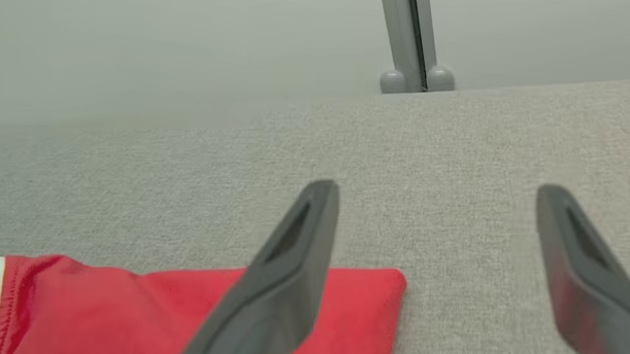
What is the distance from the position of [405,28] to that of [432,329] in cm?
52.6

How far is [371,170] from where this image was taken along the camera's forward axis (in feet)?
1.134

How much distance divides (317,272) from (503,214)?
0.707ft

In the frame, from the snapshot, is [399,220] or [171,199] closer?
[399,220]

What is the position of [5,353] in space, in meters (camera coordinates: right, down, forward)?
(-0.136, 0.079, 0.262)

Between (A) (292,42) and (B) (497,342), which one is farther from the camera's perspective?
(A) (292,42)

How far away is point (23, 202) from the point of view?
42.9cm

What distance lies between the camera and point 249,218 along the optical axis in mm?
337

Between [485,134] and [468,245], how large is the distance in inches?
4.48

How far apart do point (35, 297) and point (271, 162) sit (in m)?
0.164

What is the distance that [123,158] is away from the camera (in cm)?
45.1

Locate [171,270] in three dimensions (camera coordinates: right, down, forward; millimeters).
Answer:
(-80, 53, 319)

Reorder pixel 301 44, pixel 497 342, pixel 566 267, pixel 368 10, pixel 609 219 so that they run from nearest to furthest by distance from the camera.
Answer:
pixel 566 267 → pixel 497 342 → pixel 609 219 → pixel 368 10 → pixel 301 44

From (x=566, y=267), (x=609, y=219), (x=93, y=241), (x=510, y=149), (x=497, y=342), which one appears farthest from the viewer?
(x=93, y=241)

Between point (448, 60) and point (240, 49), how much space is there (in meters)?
0.300

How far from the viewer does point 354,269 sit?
0.278 meters

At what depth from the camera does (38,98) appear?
3.135 ft

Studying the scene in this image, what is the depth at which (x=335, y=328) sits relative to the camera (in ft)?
0.735

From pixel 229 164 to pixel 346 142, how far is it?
87 millimetres

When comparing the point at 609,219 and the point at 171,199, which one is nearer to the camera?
the point at 609,219

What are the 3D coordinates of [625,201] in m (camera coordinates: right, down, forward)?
(0.177, 0.014, 0.260)

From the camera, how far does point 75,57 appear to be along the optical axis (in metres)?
0.876

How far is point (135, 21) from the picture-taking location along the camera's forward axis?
0.799 m
